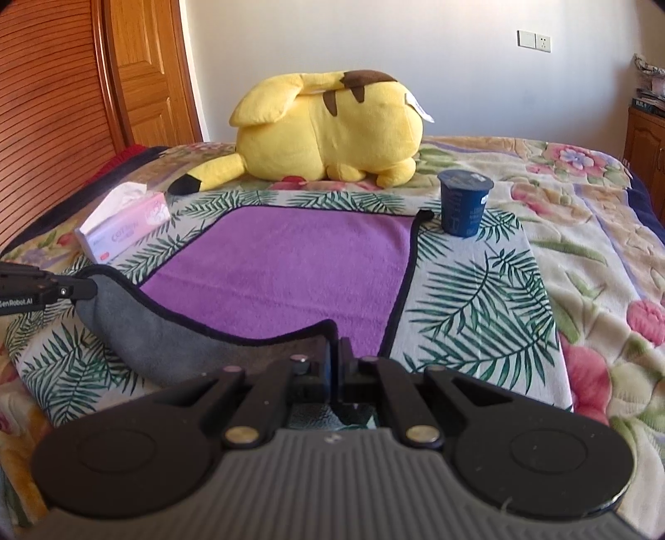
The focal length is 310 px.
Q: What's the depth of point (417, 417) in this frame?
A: 6.1 cm
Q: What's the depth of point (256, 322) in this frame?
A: 25.3 cm
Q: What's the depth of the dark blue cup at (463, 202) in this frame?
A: 31.2 cm
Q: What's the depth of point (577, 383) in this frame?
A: 18.7 cm
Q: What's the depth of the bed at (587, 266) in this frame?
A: 30.0 cm
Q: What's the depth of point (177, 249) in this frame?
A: 37.8 cm
